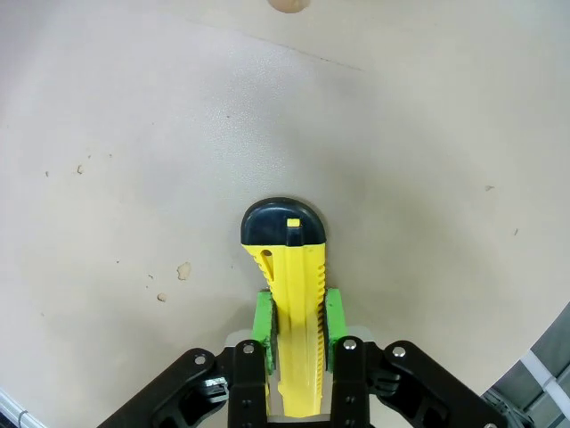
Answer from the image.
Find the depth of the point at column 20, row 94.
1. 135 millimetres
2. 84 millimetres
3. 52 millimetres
1
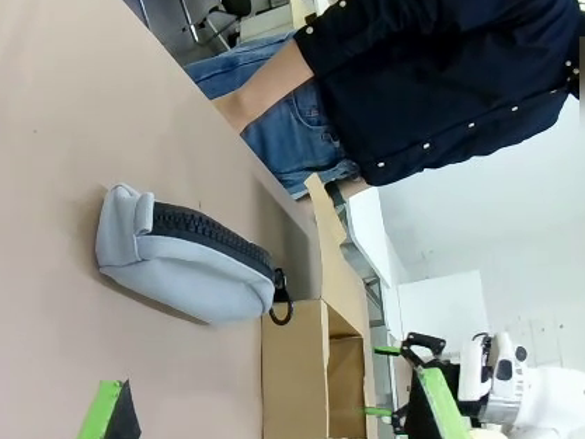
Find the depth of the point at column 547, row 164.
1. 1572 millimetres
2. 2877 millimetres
2
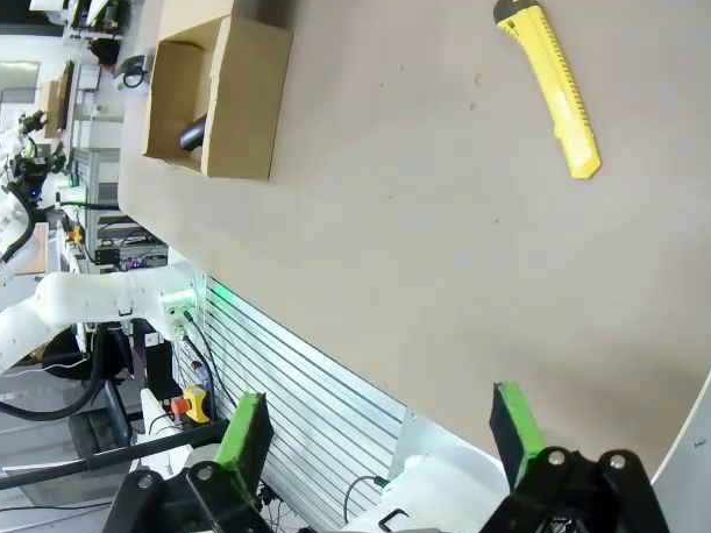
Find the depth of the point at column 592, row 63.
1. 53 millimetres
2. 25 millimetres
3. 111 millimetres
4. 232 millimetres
4
